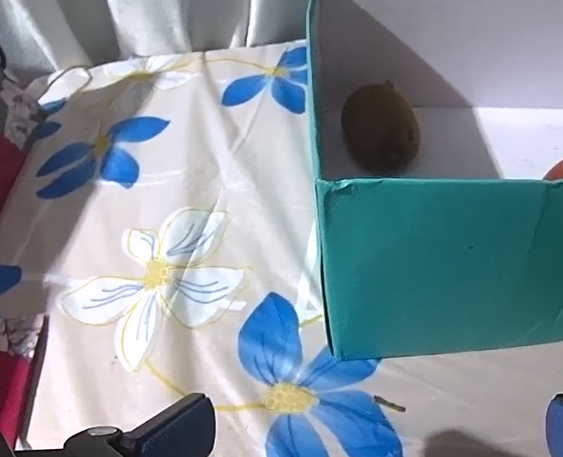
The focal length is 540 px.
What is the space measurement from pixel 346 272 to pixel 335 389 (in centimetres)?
6.7

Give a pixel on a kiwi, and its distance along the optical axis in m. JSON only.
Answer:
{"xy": [380, 126], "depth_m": 0.324}

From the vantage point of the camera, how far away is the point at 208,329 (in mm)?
268

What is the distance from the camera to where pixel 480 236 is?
0.182 metres

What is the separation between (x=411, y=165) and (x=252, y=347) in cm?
15.7

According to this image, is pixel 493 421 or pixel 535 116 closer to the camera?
pixel 493 421

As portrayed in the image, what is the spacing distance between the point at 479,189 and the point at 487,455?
0.387 ft

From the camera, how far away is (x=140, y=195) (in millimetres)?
347

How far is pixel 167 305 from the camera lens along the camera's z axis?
10.97 inches

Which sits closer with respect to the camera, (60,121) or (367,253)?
(367,253)

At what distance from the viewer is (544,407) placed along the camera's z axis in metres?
0.214

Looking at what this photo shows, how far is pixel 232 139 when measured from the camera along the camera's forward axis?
0.375m

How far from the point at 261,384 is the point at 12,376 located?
0.137 m

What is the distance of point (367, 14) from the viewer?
32.9 cm

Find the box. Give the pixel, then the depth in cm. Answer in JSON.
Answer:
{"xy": [551, 253], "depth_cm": 18.6}

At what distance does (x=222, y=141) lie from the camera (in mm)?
374

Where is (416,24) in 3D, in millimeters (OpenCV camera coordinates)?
(84, -136, 332)

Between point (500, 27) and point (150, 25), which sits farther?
point (150, 25)

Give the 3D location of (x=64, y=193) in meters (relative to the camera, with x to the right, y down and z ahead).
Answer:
(-0.154, -0.026, 0.360)

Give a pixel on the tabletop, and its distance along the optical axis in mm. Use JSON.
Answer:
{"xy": [203, 195], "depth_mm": 336}
